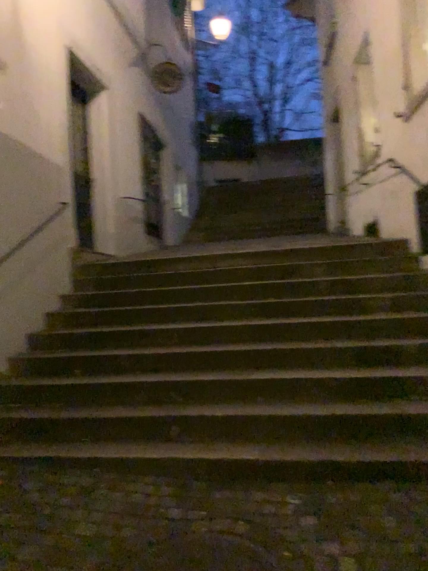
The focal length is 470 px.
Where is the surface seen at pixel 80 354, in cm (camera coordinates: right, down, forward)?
(-111, 63, 392)

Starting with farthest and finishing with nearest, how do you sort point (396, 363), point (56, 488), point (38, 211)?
point (38, 211) → point (396, 363) → point (56, 488)

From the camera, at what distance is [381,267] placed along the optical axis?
438 cm

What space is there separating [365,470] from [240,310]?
199cm

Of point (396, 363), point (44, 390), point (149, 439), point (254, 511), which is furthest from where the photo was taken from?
point (44, 390)

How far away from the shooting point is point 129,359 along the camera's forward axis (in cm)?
379

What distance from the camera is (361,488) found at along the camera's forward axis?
7.95 feet

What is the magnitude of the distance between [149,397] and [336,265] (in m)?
2.32

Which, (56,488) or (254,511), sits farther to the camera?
(56,488)

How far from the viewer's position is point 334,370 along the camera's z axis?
10.9 feet

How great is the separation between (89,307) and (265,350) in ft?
6.22

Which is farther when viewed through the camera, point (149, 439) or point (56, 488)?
point (149, 439)

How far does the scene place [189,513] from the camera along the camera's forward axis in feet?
7.64

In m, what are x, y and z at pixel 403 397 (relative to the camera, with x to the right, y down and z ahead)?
(1.21, 0.75, 2.98)

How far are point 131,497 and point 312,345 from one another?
178cm

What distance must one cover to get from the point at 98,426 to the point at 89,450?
0.93 feet

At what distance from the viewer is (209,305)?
445 centimetres

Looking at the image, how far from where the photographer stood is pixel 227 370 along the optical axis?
3.51m

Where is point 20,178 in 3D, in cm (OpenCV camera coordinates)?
(-171, -89, 416)

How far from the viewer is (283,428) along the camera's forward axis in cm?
293

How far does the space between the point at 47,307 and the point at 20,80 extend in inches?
81.1

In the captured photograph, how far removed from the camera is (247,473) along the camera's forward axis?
2.65 meters

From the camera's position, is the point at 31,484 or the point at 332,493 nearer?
the point at 332,493
